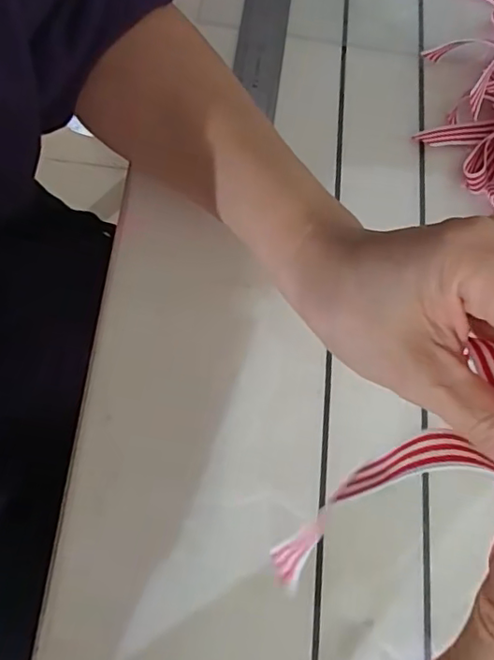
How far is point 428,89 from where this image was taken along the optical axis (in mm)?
321

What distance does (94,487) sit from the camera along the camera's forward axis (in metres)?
0.291

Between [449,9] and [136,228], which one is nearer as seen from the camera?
[136,228]

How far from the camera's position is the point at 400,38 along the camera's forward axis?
0.310 meters

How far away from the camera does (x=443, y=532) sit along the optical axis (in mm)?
285

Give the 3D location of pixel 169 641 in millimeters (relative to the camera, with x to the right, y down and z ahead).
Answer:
(-28, 124, 279)

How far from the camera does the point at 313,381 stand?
288 millimetres

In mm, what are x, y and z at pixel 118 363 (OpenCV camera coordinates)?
(-60, 12, 296)

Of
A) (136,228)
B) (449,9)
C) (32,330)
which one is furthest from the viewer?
(32,330)

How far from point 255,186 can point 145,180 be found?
0.305 ft

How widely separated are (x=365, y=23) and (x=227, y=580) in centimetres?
30.9

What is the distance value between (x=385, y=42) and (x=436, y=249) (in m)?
0.216

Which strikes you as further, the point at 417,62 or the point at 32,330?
the point at 32,330

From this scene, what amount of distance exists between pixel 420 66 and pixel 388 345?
223mm

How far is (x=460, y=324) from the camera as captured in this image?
0.170 metres

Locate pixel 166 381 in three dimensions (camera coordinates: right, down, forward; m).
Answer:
(-0.037, 0.020, 0.296)

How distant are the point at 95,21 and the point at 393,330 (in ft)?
0.590

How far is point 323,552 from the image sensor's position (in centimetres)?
28.8

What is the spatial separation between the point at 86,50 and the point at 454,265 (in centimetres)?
18.3

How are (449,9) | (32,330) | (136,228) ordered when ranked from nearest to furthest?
(136,228), (449,9), (32,330)

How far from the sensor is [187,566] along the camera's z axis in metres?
0.284

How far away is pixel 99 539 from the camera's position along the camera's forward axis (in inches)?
11.32
